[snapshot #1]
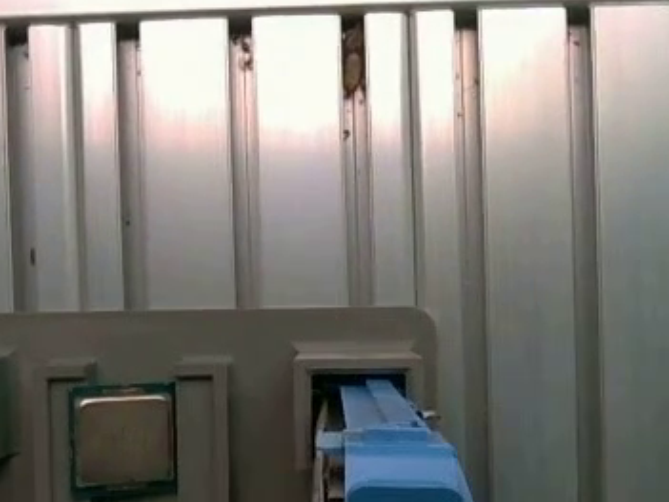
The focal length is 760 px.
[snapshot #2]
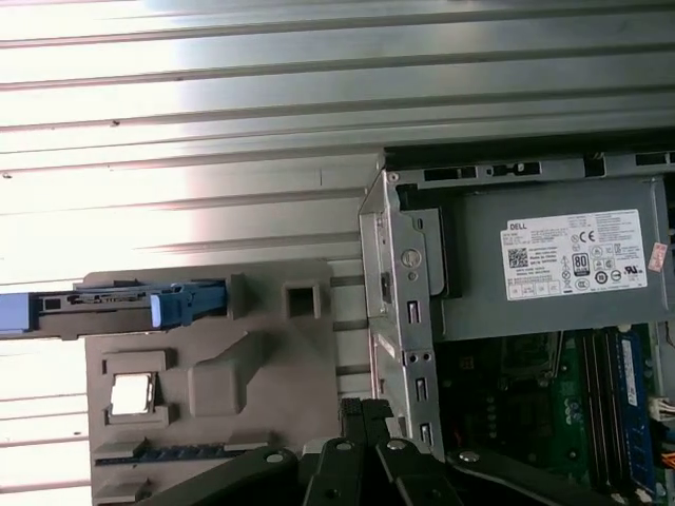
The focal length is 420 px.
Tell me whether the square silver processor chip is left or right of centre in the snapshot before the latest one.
left
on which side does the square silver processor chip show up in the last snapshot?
left
